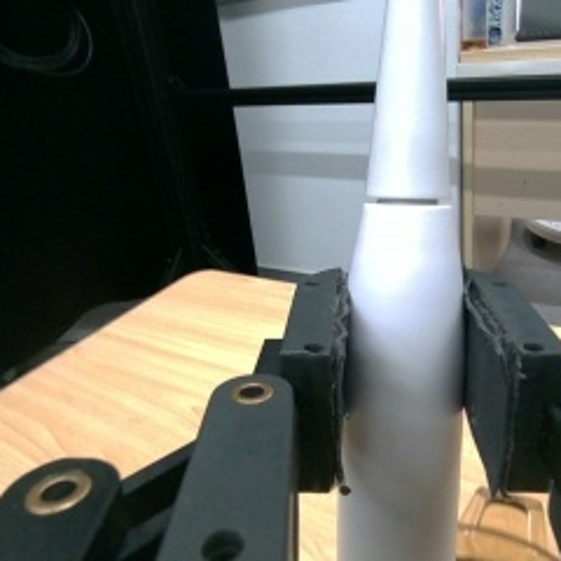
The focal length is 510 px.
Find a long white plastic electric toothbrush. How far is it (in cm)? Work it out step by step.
Location: (396, 524)
Endpoints: (349, 278), (461, 283)
Apparent size = sqrt((461 - 349)**2 + (283 - 278)**2) = 112 px
True size ~ 2.1 cm
Distance from the camera = focal length * true size / apparent size = 510 * 2.1 / 112 = 9.6 cm
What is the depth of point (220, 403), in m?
0.07
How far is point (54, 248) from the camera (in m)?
1.19
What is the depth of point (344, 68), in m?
1.27
